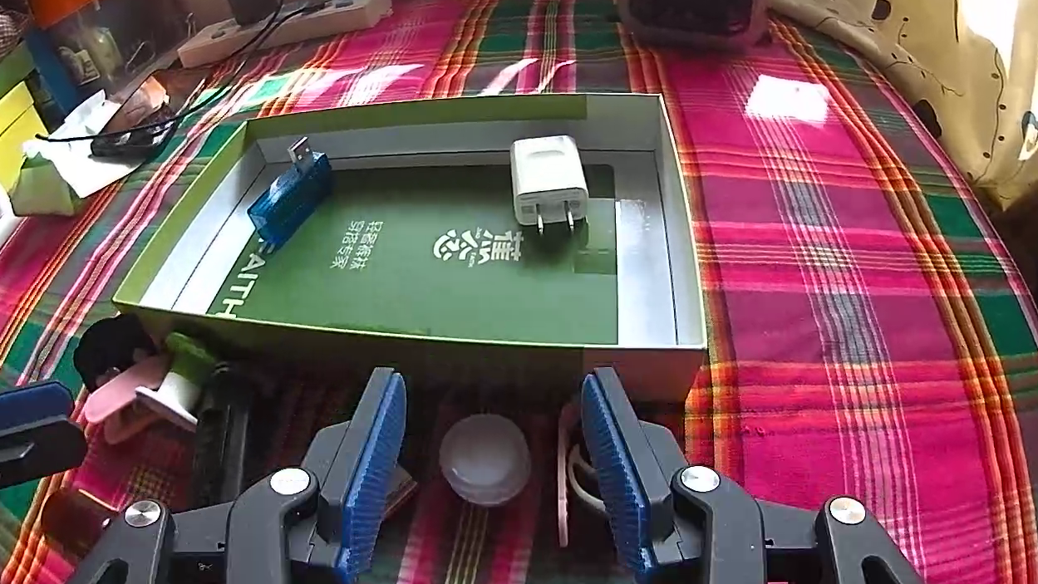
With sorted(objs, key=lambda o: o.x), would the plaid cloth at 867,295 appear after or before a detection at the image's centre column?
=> after
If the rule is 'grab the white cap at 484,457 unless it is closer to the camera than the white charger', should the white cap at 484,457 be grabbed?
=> no
